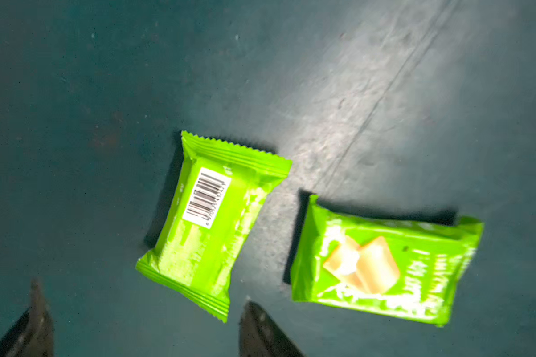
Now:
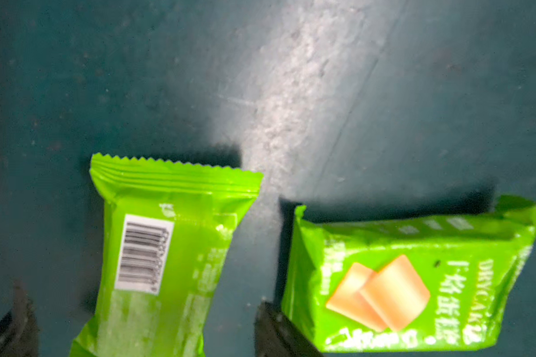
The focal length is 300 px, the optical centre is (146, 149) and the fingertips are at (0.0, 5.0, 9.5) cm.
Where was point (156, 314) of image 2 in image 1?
[205, 244]
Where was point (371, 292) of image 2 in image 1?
[356, 261]
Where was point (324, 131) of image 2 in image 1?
[336, 146]
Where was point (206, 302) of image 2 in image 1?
[241, 241]
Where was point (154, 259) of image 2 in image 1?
[212, 202]
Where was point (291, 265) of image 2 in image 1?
[302, 235]
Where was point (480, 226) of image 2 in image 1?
[439, 229]
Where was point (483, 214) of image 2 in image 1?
[445, 225]
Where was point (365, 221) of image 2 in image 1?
[359, 215]
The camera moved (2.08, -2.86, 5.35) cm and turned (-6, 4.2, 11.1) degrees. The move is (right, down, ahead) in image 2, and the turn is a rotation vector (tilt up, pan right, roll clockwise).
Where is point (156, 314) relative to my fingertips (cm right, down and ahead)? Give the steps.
Same point in image 1: (205, 244)
Lens distortion: small
Without the rotation = (205, 244) rotated by (6, -4.2, -11.1) degrees = (195, 199)
Parallax in y = 199 - 314 = -115 px
Pixels from centre = 199 - 149 = 50 px
Depth = (focal length * move down - pixels from centre * move ahead) / parallax = (300 * (-2.86) - 50 * 5.35) / (-115) = (-858 - 267.5) / (-115) = -1125.5 / (-115) = 9.8 cm
Right of the camera ~ 0.3 cm
Down from the camera ~ 5.1 cm
From the fingertips = (right, down, depth) - fingertips = (0.3, 5.1, 9.8) - (0.0, 5.0, 9.5) = (0.3, 0.1, 0.3) cm
If I closed now, would that point be between the fingertips? yes
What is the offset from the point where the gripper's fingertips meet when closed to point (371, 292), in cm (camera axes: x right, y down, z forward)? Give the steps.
Same point in image 1: (356, 261)
Lens distortion: small
Without the rotation = (356, 261) rotated by (6, -4.2, -11.1) degrees = (333, 185)
Parallax in y = 185 - 292 = -107 px
Pixels from centre = 185 - 149 = 36 px
Depth = (focal length * move down - pixels from centre * move ahead) / parallax = (300 * (-2.86) - 36 * 5.35) / (-107) = (-858 - 192.6) / (-107) = -1050.6 / (-107) = 9.8 cm
Right of the camera ~ 7.4 cm
Down from the camera ~ 4.4 cm
From the fingertips = (right, down, depth) - fingertips = (7.4, 4.4, 9.8) - (0.0, 5.0, 9.5) = (7.4, -0.6, 0.3) cm
If I closed now, would that point be between the fingertips? no
